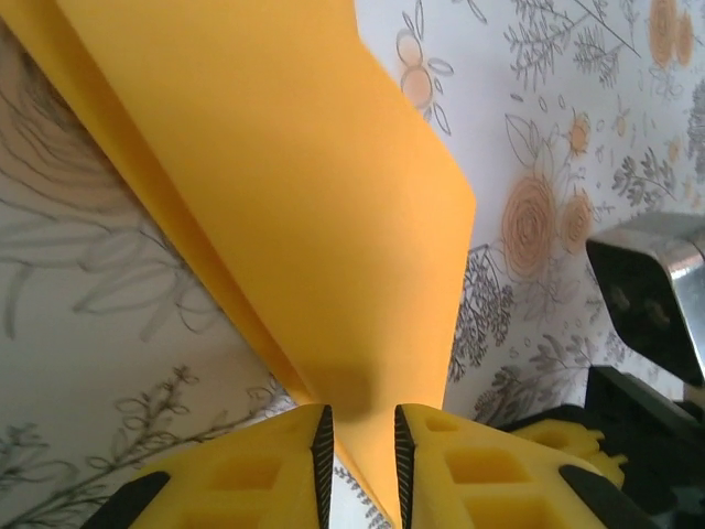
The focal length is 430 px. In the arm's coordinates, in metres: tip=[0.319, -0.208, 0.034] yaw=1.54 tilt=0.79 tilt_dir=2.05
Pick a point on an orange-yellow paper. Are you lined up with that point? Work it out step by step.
Orange-yellow paper: at (272, 149)
Going straight down, the gripper lands at: (318, 398)
Error right in the image ≈ -0.013 m
Error up in the image ≈ 0.059 m
Image right, in the arm's axes = (cos(yaw), sin(yaw)) = (cos(1.54), sin(1.54)) = (0.031, 1.000)
Image up, in the arm's axes = (-sin(yaw), cos(yaw)) = (-1.000, 0.031)
Move = error right × image right + error up × image up = -0.013 × (0.031, 1.000) + 0.059 × (-1.000, 0.031) = (-0.059, -0.011) m
Target = tip + move = (0.319, -0.208) + (-0.059, -0.011) = (0.260, -0.219) m
Length of the move = √((-0.059)² + (-0.011)²) = 0.060 m
Lined up (within 0.02 m)? 0.060 ≥ 0.02, so no
